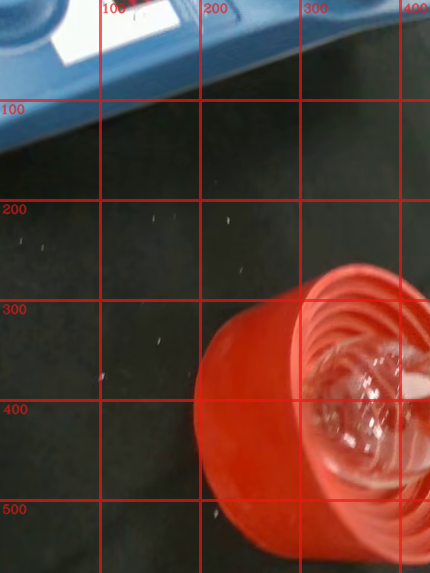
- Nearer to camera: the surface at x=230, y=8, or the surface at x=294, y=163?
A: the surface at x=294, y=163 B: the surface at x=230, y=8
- B
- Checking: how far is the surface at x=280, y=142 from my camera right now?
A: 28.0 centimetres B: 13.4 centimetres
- A
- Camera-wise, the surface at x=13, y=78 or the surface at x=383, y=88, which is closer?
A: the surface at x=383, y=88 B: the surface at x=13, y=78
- B
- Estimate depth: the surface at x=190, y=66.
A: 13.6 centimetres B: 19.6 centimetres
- B
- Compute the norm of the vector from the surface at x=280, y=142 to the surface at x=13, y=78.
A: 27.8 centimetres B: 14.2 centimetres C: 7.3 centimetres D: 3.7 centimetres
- B
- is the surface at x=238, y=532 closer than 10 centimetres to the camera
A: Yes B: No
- B
